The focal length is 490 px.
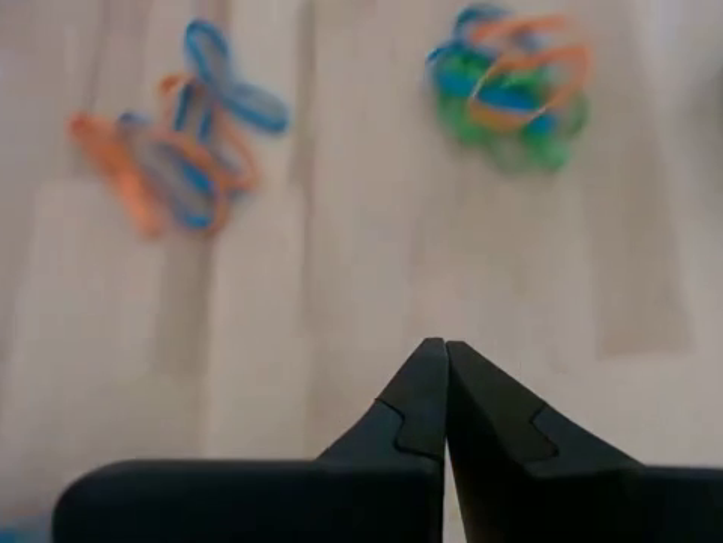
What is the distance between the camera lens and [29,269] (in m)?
0.251

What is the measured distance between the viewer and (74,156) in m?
0.266

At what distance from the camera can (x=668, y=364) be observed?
0.735ft

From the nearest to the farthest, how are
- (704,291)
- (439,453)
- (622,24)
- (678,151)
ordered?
(439,453)
(704,291)
(678,151)
(622,24)

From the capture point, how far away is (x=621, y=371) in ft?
0.736

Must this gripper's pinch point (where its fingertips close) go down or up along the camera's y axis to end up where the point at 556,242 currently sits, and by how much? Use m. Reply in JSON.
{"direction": "up", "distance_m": 0.034}

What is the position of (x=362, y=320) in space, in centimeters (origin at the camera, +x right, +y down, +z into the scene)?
(0.1, 2.4, 23.7)

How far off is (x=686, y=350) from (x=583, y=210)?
0.280 ft

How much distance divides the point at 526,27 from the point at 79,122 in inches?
9.80

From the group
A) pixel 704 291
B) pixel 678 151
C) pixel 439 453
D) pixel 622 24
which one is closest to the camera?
pixel 439 453

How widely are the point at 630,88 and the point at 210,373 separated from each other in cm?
27.1

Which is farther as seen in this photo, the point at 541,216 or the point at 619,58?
the point at 619,58

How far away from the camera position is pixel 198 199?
25.7 centimetres

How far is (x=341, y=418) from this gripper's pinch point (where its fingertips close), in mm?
130

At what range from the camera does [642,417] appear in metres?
0.218

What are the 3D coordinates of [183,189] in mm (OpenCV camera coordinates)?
(-91, -42, 258)

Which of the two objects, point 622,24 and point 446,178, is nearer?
point 446,178

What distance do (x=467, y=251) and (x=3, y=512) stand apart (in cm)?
23.8

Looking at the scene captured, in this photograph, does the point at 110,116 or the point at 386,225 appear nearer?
the point at 386,225

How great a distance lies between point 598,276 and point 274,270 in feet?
0.532

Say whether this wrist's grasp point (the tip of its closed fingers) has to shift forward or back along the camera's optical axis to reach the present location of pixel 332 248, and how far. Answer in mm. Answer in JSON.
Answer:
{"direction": "forward", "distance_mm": 139}

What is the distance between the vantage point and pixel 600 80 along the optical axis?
0.266 metres

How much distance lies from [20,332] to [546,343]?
9.85 inches

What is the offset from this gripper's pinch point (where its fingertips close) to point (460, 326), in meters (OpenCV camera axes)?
(0.028, 0.007, 0.126)

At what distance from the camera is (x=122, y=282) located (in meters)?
0.247

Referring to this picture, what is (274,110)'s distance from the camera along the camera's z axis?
26.9cm

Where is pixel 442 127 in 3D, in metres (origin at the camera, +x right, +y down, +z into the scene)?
(0.044, -0.078, 0.262)
